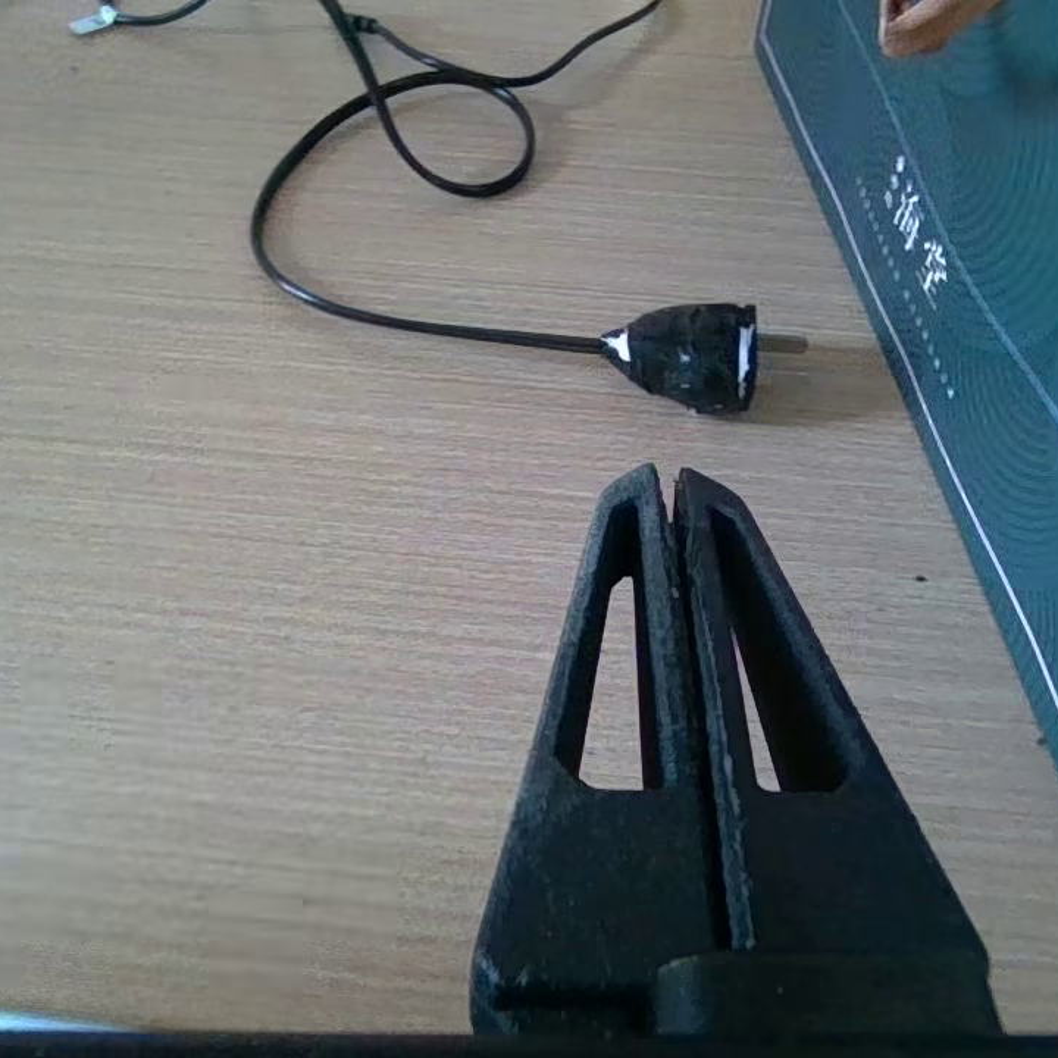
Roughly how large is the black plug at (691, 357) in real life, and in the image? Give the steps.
True size ≈ 4.2 cm
Edge pixels: (607, 357), (758, 357)
Size in the image = 758 − 607 = 151 px
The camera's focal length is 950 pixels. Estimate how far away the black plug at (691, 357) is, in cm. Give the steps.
Distance from the camera = focal length × true size ÷ size in the image = 950 × 4.2 ÷ 151 = 26.4 cm
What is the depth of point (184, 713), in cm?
22.3
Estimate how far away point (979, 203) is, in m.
0.218
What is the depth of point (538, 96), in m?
0.346
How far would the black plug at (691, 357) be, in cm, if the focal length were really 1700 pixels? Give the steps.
Distance from the camera = focal length × true size ÷ size in the image = 1700 × 4.2 ÷ 151 = 47.3 cm
